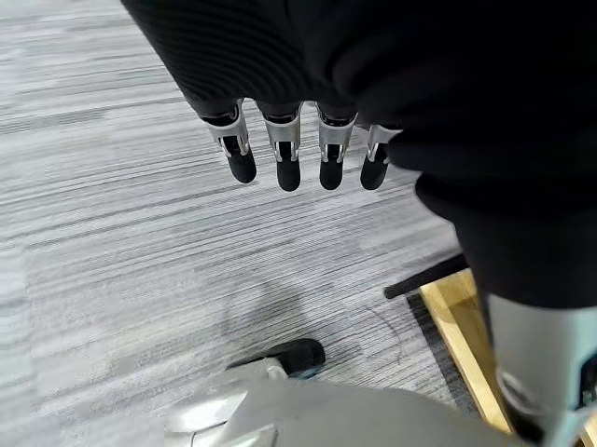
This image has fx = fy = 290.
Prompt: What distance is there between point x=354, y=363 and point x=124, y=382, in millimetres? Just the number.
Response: 386

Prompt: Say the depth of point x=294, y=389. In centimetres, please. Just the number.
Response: 21

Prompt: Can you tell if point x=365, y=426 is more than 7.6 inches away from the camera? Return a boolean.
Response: false

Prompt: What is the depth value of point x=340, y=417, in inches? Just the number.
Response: 5

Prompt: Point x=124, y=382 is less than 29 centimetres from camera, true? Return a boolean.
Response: false

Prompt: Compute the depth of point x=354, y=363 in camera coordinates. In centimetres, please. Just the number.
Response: 53

